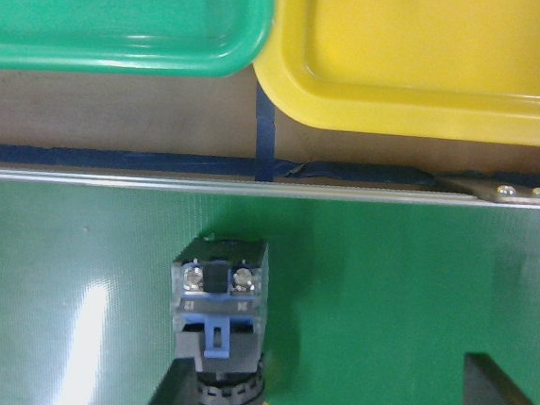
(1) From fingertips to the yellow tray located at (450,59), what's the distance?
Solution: About 162 mm.
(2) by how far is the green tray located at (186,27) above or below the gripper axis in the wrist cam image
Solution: Roughly 139 mm up.
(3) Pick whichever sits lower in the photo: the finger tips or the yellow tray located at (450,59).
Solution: The finger tips are lower in the photo.
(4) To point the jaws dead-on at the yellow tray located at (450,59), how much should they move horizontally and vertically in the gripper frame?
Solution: Go 67 mm right and 125 mm up.
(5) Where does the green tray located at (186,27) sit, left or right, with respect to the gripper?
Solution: Left for the green tray located at (186,27).
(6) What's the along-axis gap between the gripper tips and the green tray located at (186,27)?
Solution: Estimated 71 mm.
